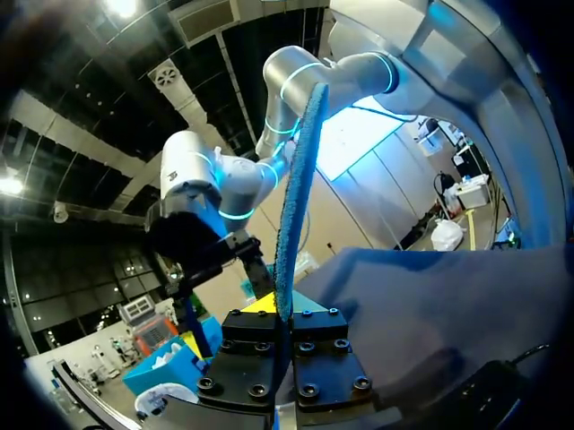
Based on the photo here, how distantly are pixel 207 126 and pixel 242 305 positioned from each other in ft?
13.565

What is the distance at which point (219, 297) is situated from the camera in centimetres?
234.8

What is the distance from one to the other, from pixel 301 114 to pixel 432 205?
2.707m

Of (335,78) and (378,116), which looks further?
(378,116)

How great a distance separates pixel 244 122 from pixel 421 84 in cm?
510.8

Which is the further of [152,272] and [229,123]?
[152,272]

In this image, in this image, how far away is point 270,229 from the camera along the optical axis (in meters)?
2.243

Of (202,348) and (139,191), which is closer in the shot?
(202,348)

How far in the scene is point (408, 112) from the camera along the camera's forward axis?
1.258 feet

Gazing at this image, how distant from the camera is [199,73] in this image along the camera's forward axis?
271.0 centimetres

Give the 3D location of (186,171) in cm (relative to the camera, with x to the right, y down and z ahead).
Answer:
(-14.1, -6.8, 23.8)

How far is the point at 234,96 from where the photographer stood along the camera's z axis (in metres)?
3.724

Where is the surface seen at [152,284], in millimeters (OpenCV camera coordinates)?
(-4592, 2256, 5124)

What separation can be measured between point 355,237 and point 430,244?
89.4 centimetres

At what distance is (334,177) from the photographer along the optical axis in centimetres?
186.0

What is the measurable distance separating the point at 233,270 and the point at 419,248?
2.301 m

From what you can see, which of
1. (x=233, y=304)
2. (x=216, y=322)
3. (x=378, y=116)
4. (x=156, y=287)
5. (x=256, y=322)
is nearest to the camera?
(x=256, y=322)

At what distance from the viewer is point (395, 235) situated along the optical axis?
2.068 meters

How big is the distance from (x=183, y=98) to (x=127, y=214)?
4.295m

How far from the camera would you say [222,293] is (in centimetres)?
235.3

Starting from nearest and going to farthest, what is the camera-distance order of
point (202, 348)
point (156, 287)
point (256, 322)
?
point (256, 322)
point (202, 348)
point (156, 287)

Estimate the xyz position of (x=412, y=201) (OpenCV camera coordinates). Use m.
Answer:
(1.681, -0.243, 2.108)

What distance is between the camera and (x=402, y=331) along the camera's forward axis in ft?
0.700
